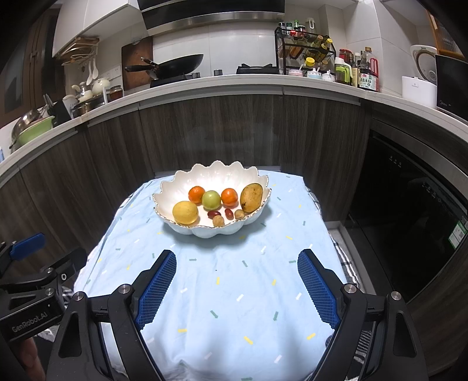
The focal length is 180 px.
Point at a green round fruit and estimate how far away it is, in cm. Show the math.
Position in the image: (212, 199)
Edge pixels: (201, 200), (220, 200)
Span in pixels = 220 − 201 = 19 px
Real span ≈ 4.6 cm
Depth = focal length × real span / span in pixels = 180 × 4.6 / 19 = 43.6 cm
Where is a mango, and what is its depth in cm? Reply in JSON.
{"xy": [251, 196], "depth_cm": 40.2}
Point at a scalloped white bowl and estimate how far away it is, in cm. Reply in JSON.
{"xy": [218, 176], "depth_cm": 52.6}
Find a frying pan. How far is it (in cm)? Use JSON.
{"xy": [182, 65], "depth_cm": 67.9}
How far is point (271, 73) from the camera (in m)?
0.69
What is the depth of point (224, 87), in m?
0.57
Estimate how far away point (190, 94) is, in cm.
58.0
